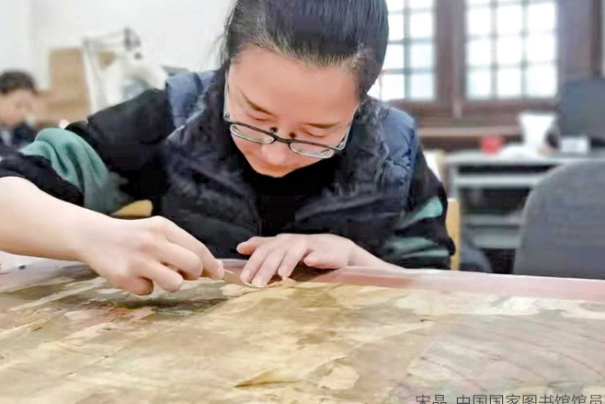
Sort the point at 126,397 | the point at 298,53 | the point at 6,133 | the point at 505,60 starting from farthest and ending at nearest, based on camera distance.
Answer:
the point at 505,60, the point at 6,133, the point at 298,53, the point at 126,397

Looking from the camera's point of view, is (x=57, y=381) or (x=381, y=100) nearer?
(x=57, y=381)

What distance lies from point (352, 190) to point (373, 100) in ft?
0.48

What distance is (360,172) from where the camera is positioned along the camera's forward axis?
3.72ft

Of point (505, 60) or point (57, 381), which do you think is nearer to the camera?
point (57, 381)

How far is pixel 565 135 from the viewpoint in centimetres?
342

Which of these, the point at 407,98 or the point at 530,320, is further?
the point at 407,98

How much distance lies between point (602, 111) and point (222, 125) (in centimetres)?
279

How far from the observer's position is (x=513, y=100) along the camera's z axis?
152 inches

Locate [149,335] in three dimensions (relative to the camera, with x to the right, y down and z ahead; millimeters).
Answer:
(-123, 107, 580)

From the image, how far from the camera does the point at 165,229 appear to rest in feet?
2.34

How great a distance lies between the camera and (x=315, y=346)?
54 centimetres

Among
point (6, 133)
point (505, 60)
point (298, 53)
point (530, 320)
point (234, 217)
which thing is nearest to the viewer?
point (530, 320)

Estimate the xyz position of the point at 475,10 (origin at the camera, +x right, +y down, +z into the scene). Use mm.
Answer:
(934, -1031, 3886)

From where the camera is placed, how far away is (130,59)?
240 centimetres

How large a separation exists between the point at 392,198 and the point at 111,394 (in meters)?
0.76

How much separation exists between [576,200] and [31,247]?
0.92m

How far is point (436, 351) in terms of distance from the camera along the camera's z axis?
532 mm

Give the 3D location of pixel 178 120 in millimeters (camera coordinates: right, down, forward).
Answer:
(-191, -127, 1117)

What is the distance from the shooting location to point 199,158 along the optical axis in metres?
1.13

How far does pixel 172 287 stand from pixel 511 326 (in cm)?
31

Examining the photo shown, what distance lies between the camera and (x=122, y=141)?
1.08m

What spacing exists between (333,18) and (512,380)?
20.6 inches
